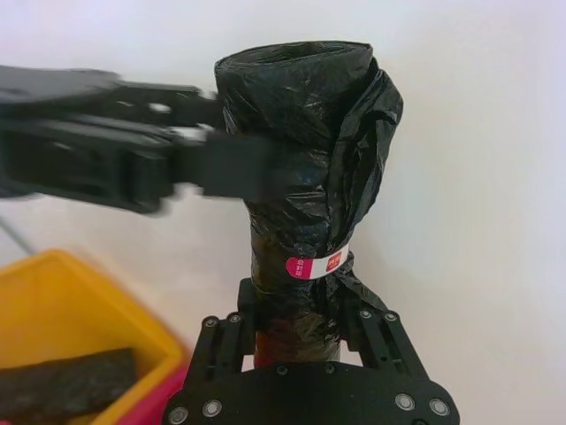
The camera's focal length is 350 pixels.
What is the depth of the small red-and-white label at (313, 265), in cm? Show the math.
Real size: about 2.6 cm
Endpoints: (287, 271), (346, 258)
Size in the image = sqrt((346 - 287)^2 + (271 - 258)^2) = 60 px
Depth = focal length * real size / size in the image = 350 * 2.6 / 60 = 15.2 cm
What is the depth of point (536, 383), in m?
0.182
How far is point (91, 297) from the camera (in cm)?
33.0
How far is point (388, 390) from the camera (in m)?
0.099
